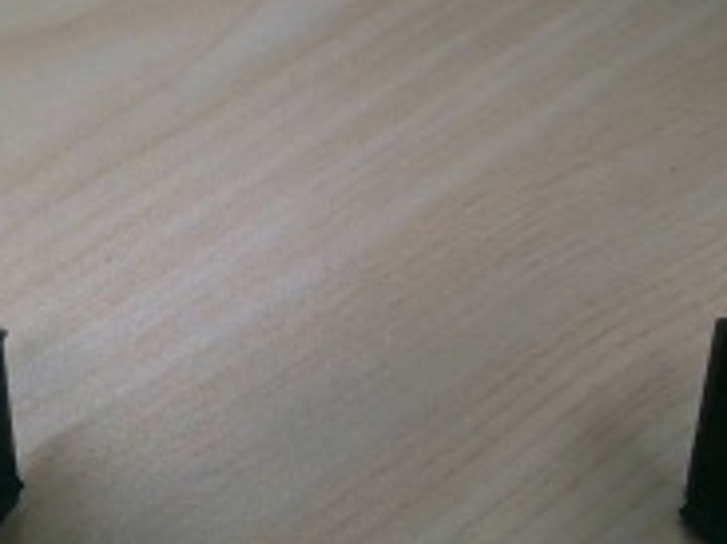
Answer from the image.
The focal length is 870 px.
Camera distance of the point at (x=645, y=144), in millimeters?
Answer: 138mm from the camera.
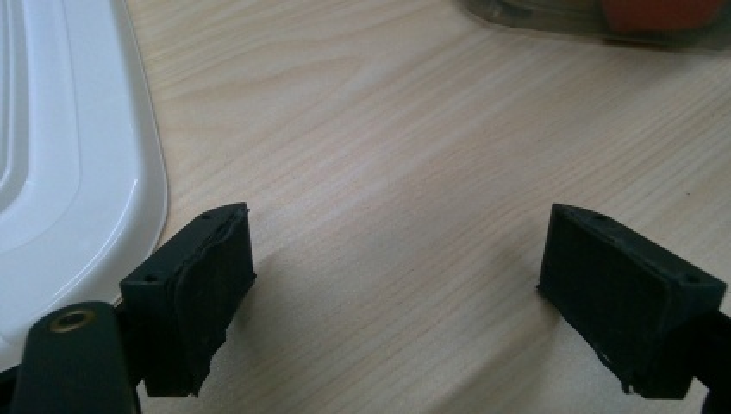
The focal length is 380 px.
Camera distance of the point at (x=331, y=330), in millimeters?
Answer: 101mm from the camera.
